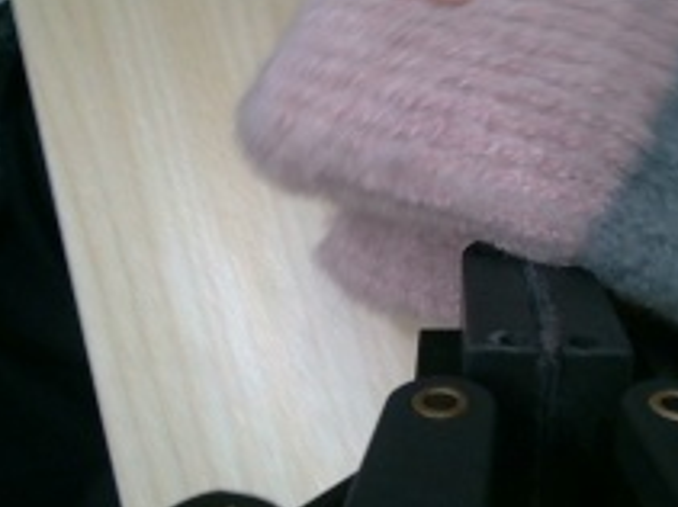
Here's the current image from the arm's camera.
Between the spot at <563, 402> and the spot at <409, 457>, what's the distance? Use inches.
0.8 in.
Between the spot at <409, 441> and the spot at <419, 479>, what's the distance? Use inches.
0.2 in.
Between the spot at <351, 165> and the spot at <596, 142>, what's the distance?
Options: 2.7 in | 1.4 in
1.4 in
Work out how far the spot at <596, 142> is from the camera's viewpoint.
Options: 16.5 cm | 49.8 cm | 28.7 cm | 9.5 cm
9.5 cm
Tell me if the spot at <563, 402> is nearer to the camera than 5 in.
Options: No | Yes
Yes
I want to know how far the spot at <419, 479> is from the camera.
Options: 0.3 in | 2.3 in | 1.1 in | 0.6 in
2.3 in
